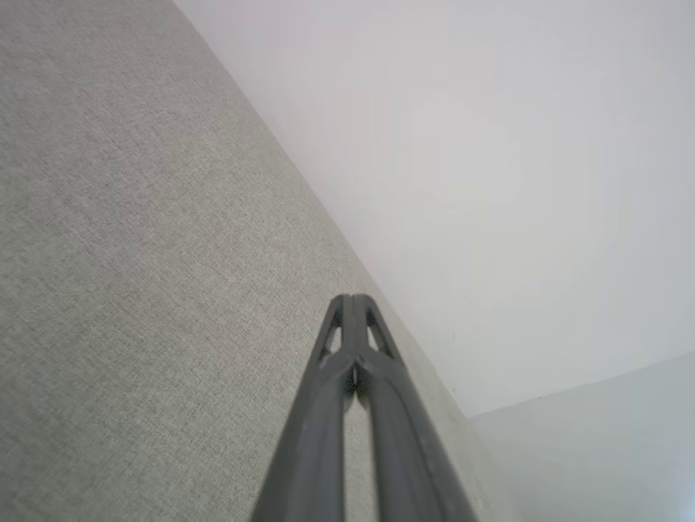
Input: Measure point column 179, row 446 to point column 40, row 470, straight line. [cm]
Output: 6 cm
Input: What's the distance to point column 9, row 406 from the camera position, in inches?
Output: 5 in
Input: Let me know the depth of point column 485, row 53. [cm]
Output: 47 cm
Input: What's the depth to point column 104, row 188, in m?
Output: 0.19 m
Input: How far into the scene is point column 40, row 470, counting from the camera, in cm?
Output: 13 cm
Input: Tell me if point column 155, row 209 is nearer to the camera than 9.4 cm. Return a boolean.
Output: False
